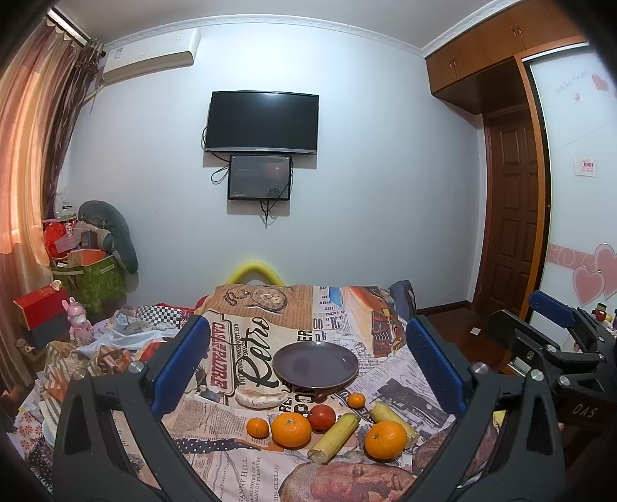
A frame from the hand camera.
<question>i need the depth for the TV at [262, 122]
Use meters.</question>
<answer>1.33 m.</answer>
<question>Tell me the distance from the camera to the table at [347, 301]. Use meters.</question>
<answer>0.81 m.</answer>
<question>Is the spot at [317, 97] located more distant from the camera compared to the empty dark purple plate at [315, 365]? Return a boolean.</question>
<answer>True</answer>
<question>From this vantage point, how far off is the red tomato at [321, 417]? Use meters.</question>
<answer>0.31 m.</answer>
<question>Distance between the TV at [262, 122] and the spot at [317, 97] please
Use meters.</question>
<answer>0.41 m.</answer>
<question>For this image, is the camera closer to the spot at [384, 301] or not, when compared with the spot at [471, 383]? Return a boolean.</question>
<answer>False</answer>
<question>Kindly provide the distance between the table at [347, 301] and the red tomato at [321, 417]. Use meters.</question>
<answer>0.52 m.</answer>
